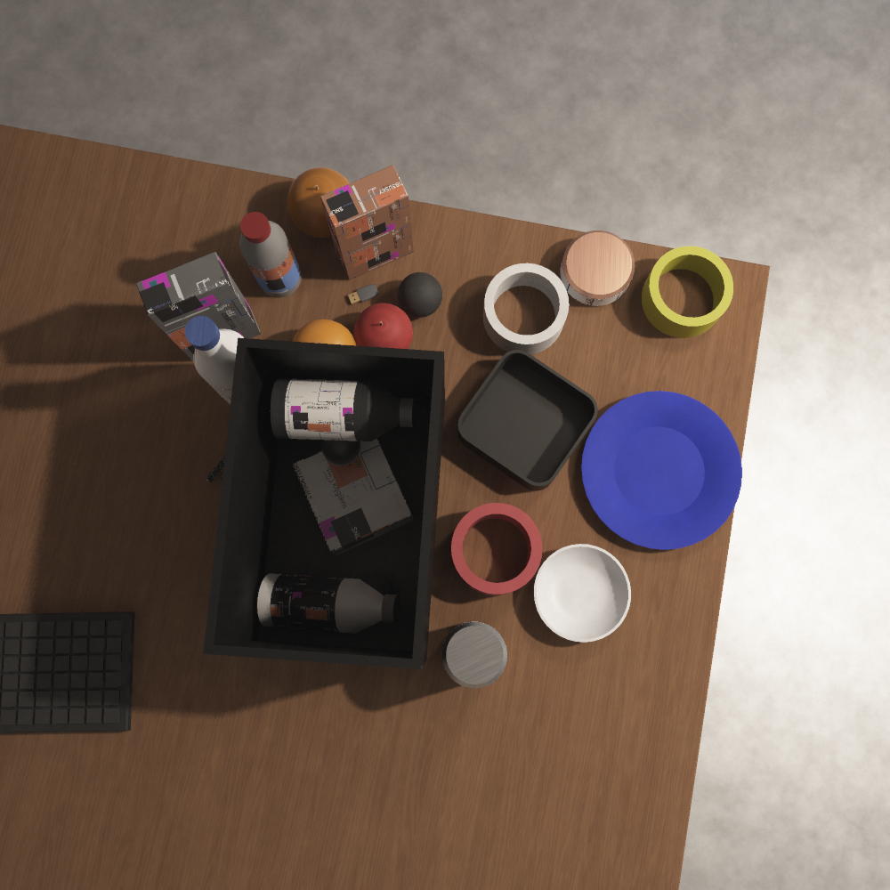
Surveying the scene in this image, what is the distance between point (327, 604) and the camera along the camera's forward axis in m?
1.056

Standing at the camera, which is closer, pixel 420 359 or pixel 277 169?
pixel 420 359

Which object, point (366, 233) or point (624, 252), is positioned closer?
point (366, 233)

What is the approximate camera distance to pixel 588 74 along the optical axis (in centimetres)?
203.2

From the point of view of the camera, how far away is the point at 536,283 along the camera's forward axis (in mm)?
1185

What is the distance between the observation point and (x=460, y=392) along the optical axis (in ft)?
3.869

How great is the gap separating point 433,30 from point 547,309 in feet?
3.631

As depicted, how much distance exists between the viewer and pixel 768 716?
5.937ft

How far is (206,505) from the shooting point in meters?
1.156

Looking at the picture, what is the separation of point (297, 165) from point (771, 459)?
1.092 meters

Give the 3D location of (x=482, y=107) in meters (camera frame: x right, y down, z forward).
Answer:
(0.077, -0.684, 2.020)

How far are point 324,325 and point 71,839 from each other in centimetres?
63.1

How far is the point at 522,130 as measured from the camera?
2.011 m

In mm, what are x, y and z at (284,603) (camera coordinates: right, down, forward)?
(-172, 170, 1067)

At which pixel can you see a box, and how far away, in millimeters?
(195, 298), 1017 millimeters

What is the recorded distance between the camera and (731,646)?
183.2 cm

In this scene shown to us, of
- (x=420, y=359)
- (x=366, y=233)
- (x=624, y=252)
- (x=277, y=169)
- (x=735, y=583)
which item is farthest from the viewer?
(x=277, y=169)

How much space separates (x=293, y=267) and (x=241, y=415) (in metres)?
0.257
